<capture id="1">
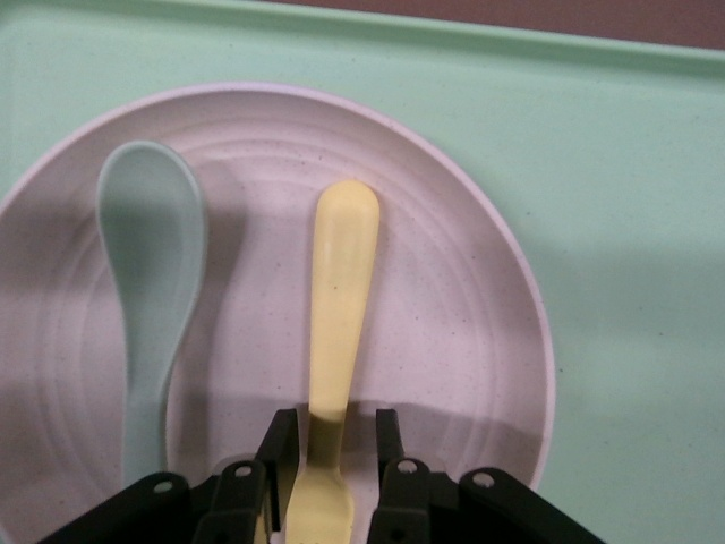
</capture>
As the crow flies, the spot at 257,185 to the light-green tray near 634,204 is 13.9 centimetres.
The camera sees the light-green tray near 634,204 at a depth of 16.0 centimetres.
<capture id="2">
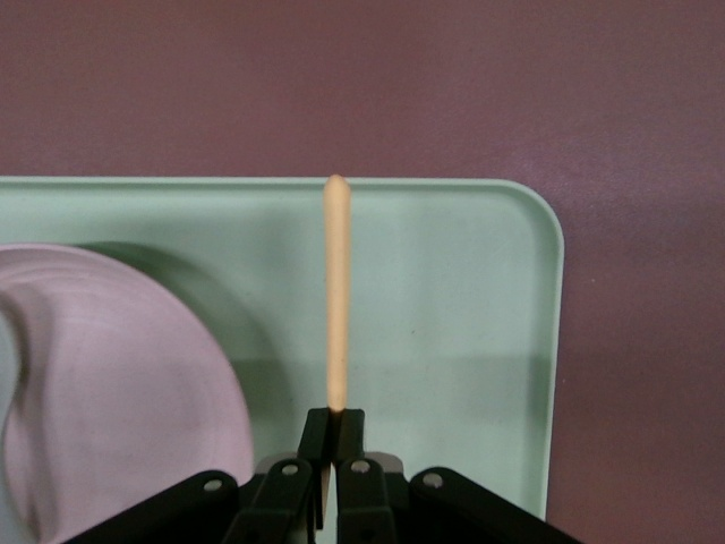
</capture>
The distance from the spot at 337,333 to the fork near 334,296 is 1.4 centimetres.
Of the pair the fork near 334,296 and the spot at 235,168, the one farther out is the spot at 235,168.
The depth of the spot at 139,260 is 22.6 centimetres.
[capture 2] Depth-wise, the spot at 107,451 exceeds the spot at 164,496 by 13.1 centimetres.
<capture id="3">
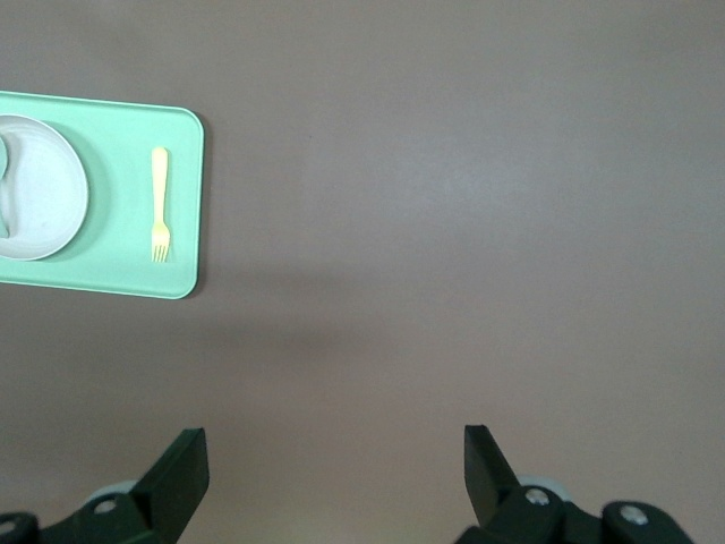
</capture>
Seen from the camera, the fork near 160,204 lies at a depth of 61.5 centimetres.
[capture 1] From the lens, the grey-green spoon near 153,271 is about 15.6 centimetres away.
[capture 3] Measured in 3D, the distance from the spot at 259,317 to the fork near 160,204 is 21.2 centimetres.
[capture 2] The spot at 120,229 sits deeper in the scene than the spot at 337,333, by 6.8 centimetres.
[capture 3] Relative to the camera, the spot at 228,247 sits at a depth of 62.4 centimetres.
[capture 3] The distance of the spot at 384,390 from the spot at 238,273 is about 27.2 centimetres.
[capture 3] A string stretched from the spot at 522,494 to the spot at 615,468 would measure 68.2 centimetres.
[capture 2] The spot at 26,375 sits 23.1 centimetres from the camera.
